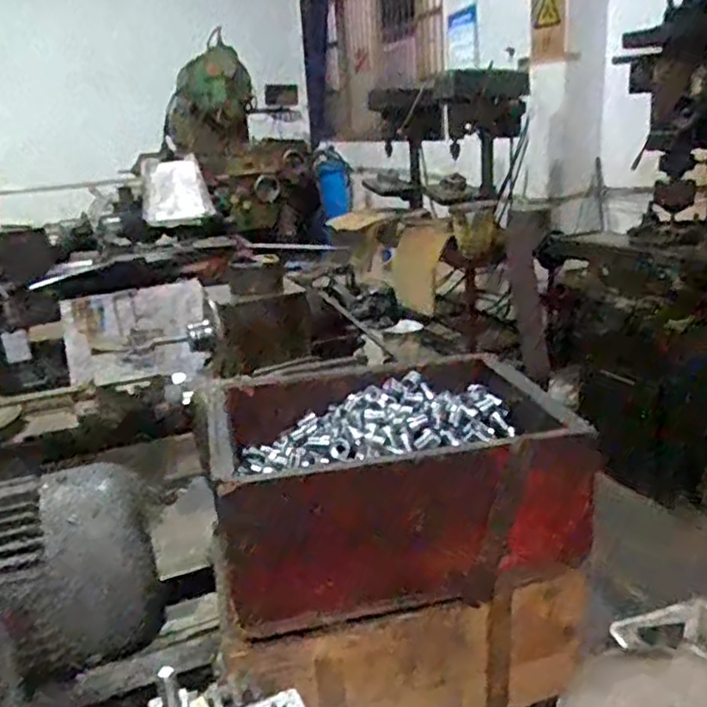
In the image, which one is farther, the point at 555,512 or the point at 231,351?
the point at 231,351

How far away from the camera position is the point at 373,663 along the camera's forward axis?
2.163 feet

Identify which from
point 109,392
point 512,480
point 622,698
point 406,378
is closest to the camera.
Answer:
point 622,698

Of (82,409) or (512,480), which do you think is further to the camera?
(82,409)

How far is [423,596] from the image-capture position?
649 mm

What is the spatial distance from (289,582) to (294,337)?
80.2cm

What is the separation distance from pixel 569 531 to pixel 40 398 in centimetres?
104.3

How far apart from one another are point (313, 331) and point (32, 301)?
5.867 ft

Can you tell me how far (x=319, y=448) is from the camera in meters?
0.701

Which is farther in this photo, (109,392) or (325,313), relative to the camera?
(325,313)

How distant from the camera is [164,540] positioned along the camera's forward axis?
46.18 inches

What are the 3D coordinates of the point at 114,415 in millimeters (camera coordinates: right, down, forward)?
(-418, 108, 1201)

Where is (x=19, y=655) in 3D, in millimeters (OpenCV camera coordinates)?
(-273, 247, 560)

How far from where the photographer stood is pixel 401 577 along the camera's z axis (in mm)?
638

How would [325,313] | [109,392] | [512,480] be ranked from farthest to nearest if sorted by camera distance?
[325,313] → [109,392] → [512,480]

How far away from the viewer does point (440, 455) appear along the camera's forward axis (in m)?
0.604

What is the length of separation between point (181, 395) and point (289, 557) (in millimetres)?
735

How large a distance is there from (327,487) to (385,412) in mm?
156

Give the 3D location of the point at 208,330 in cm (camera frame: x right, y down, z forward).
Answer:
(-28.4, -4.5, 134.0)

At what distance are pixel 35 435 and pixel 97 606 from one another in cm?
70.8

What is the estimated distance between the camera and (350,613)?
639mm

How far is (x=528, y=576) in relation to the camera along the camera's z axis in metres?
0.664

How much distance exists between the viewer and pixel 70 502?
639 millimetres
